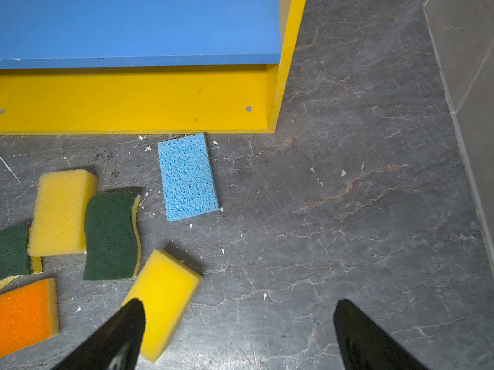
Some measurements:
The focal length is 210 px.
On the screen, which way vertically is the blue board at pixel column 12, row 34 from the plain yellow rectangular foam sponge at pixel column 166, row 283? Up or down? Up.
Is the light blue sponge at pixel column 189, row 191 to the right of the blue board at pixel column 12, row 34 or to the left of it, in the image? Right.
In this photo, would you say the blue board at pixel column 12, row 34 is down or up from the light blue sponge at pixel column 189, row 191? Up.
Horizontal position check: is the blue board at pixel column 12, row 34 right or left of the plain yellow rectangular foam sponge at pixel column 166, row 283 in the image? Left.
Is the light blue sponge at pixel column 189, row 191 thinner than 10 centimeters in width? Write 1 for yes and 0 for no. 1
